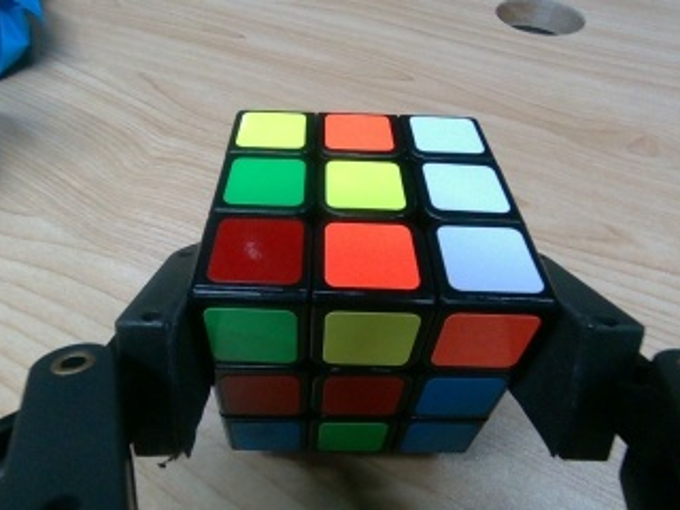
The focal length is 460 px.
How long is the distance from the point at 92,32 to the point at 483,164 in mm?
258

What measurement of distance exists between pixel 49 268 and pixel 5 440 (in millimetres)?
102

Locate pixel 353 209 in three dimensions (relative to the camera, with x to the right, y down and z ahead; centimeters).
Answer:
(0.2, -0.7, 7.4)

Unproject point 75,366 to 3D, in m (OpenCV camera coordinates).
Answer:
(-0.038, 0.016, 0.063)

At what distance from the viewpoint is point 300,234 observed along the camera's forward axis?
7.0 cm

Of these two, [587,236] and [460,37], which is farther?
[460,37]

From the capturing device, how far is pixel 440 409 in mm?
87

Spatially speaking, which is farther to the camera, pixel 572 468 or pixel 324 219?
pixel 572 468

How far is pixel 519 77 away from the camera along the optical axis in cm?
23.2

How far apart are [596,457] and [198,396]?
0.07 metres

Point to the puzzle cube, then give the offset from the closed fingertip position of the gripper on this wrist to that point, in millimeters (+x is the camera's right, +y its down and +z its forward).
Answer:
(364, 287), offset (3, -4, -44)

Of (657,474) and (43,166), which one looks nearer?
(657,474)

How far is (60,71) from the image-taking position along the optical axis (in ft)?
0.74

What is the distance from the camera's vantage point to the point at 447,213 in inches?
3.07

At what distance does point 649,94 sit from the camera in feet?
0.74

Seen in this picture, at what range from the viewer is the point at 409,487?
0.11m

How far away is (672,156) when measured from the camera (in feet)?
0.65

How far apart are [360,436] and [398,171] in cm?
5.3
